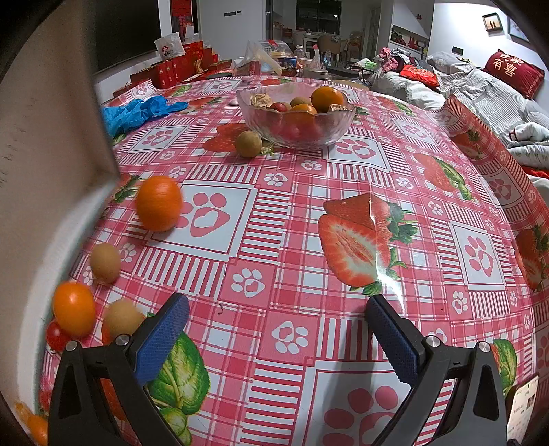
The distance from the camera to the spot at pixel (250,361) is 9 centimetres.
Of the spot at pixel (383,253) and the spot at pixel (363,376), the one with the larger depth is the spot at pixel (383,253).
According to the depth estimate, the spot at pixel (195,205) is 16 centimetres from the camera.
